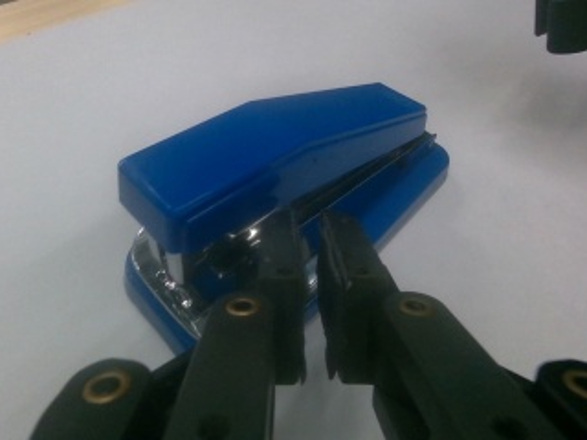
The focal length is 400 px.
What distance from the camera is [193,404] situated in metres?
0.051

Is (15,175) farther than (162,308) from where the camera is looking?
Yes

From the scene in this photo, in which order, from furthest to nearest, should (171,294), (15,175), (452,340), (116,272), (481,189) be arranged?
(481,189), (15,175), (116,272), (171,294), (452,340)

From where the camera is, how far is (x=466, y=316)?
0.136 m

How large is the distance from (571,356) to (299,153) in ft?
0.358

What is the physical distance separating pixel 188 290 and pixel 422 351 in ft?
0.219

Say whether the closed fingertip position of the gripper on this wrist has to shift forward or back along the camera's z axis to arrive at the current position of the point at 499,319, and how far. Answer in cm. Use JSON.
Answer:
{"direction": "forward", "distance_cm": 2.2}

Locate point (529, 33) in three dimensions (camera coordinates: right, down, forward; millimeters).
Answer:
(158, -125, 276)

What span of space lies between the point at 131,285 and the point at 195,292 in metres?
0.030

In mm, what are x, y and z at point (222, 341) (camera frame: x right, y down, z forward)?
(-11, 19, 62)

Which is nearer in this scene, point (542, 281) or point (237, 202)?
point (237, 202)

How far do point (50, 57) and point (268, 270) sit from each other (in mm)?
209

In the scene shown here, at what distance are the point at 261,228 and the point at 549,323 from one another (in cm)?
10.9

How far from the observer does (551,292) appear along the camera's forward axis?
14.5cm

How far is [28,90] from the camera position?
0.190 meters

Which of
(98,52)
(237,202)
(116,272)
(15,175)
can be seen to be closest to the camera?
(237,202)

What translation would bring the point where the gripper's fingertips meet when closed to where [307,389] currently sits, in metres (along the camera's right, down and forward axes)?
(0.002, 0.042, 0.001)

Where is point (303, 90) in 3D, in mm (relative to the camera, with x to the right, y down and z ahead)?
(5, -68, 211)

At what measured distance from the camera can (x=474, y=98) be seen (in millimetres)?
221

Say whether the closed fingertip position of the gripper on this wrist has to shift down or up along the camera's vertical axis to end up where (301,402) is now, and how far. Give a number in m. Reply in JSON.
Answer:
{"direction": "down", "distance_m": 0.044}

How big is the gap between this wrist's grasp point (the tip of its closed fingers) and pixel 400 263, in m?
0.050

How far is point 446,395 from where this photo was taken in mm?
53

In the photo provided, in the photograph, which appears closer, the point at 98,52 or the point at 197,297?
the point at 197,297

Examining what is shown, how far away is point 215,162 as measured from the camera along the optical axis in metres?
0.089

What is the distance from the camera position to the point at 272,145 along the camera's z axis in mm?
98

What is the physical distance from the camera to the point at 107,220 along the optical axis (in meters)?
0.145

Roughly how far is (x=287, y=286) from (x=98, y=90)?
173 mm
